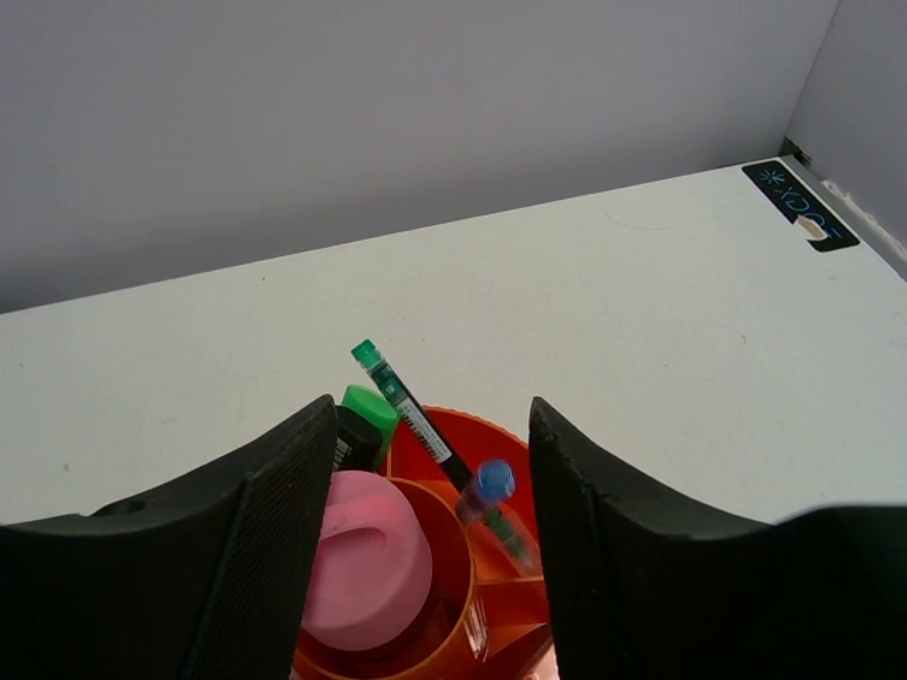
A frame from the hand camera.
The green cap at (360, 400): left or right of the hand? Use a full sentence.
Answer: To grasp the green cap at (360, 400), the jaws have to slide left.
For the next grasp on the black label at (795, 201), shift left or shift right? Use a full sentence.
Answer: To center on the black label at (795, 201), the arm must translate right.
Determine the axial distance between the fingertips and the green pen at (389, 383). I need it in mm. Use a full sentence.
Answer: Projected onto the approach axis, the distance from the fingertips to the green pen at (389, 383) comes to 48 millimeters.
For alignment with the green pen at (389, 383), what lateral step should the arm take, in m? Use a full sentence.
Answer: Compared with the fingertips, the green pen at (389, 383) sits off to the side by 0.020 meters left.
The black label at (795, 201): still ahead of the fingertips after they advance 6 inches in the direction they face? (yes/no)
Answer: Yes.
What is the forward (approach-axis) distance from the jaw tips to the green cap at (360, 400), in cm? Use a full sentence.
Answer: Projected onto the approach axis, the distance from the fingertips to the green cap at (360, 400) comes to 3.8 centimeters.
